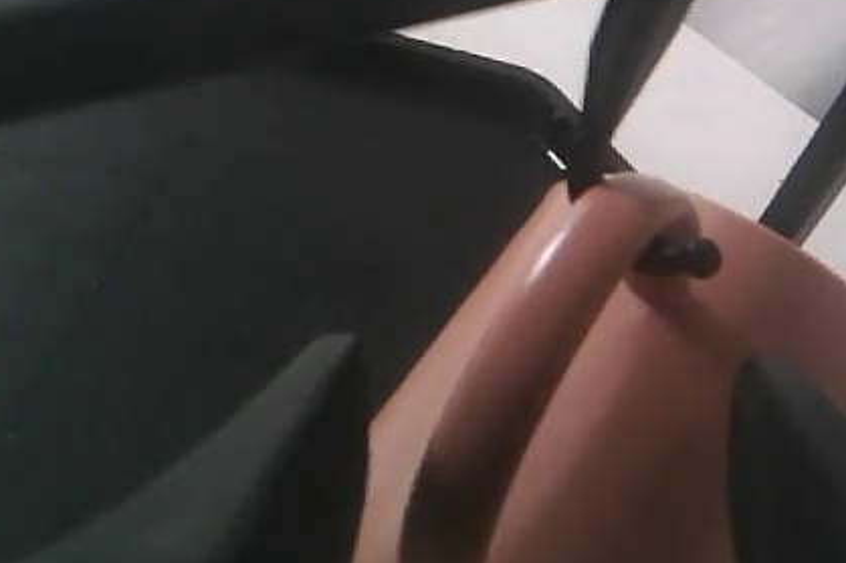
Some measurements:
the mug distance from viewpoint (millimetres) = 110
TCP lateral offset to the mug (millimetres) = left 6
